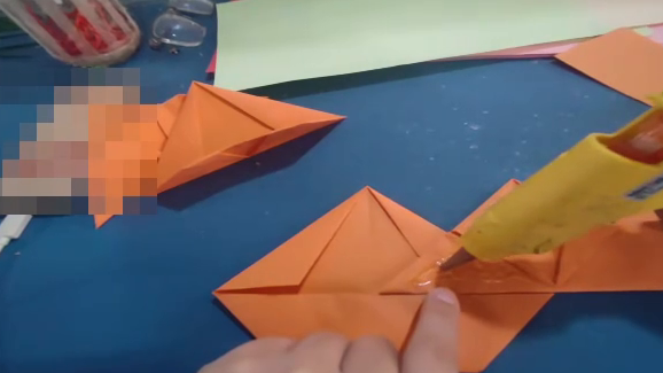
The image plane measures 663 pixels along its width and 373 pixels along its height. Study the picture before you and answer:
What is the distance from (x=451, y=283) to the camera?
167 mm

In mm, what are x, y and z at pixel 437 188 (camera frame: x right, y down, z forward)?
(57, 1, 202)

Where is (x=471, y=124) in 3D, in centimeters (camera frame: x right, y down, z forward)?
(8.7, -5.2, 23.0)

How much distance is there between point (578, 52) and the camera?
25.6 centimetres

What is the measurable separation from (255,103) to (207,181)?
0.073m

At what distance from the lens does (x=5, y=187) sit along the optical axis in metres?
0.248

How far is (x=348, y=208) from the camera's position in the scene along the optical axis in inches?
7.70

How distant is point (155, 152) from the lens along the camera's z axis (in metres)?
0.224

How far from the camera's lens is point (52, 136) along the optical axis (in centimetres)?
24.8

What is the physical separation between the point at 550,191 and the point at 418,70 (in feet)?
0.617

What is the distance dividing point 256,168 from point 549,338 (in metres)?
0.178

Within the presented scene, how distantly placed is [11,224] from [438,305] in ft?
0.808

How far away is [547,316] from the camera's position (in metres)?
0.155

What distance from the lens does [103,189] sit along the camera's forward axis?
8.60 inches

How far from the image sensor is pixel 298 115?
23.6 cm

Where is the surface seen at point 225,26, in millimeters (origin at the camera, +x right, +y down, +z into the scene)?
(-104, -208, 342)
